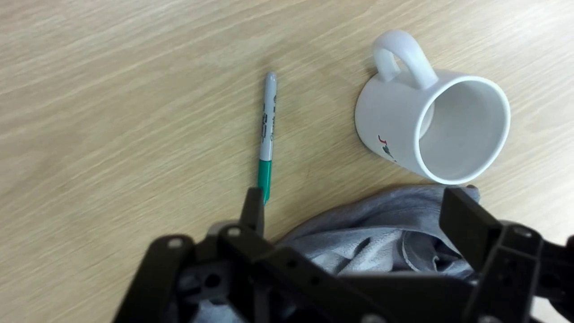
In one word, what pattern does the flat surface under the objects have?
Woodgrain
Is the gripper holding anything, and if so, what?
The gripper doesn't appear to be holding anything; its jaws are open over a grey cloth.
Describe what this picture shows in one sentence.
A white mug lying on its side, a marker with a green cap and a crumpled grey cloth are on a light brown surface, with black gripper jaws at the bottom of the view.
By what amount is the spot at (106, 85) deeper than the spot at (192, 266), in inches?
6.9
